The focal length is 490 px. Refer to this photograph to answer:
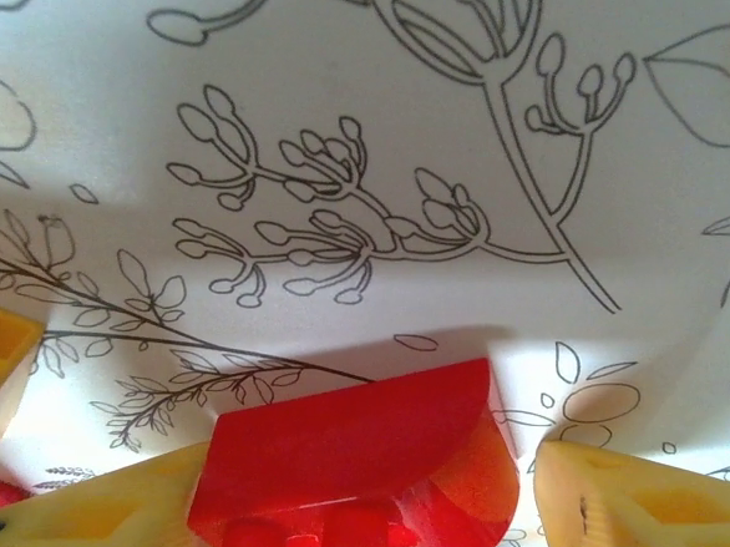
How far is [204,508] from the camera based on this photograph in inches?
2.83

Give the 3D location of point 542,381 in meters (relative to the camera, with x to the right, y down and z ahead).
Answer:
(0.029, 0.018, 0.078)

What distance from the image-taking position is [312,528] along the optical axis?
0.071 meters

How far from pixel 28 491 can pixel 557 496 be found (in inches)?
4.17

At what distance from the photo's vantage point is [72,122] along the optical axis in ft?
0.176

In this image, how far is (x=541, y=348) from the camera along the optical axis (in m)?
0.073

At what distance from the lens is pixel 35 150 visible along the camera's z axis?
0.056 meters

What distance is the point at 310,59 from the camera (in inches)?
1.92

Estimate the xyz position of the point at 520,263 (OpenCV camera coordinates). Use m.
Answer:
(0.021, -0.001, 0.064)

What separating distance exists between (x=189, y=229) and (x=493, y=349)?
0.153 ft

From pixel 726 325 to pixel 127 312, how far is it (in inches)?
3.45

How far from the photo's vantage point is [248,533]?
7.0 cm

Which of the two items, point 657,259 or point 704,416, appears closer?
point 657,259

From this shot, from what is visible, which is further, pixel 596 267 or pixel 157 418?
pixel 157 418

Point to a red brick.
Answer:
(353, 445)

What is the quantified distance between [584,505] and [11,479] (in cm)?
10.9

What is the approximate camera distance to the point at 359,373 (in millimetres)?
77

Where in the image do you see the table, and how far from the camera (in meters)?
(353,165), 0.056 meters
